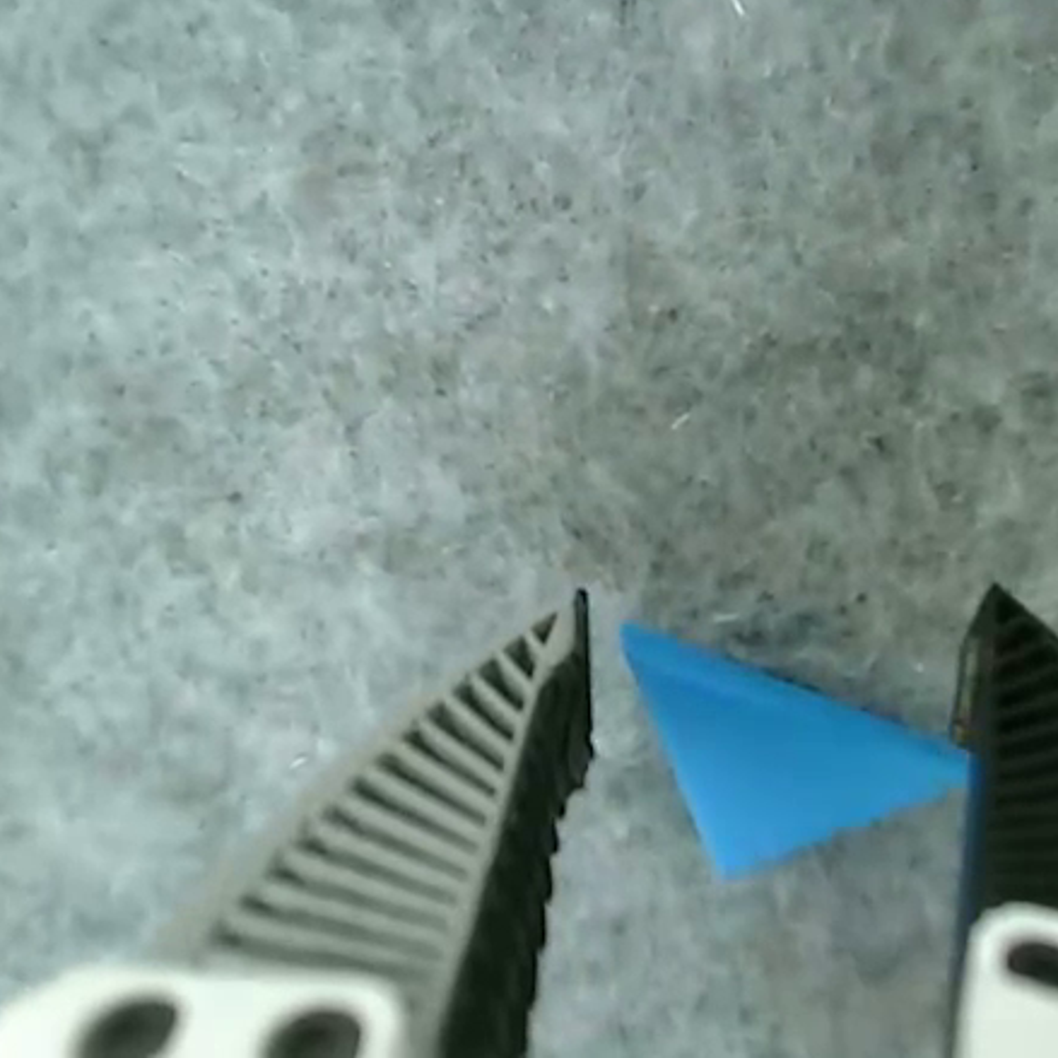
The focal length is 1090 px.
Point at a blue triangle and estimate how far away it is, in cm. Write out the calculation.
Location: (782, 767)
Opposite edges: (730, 876), (801, 687)
Apparent size = sqrt((801 - 730)**2 + (876 - 687)**2) = 202 px
Physical size ~ 2.5 cm
Depth = focal length * physical size / apparent size = 1090 * 2.5 / 202 = 13.5 cm
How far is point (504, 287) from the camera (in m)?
0.134
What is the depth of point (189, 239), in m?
0.132
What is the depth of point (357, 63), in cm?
13.2
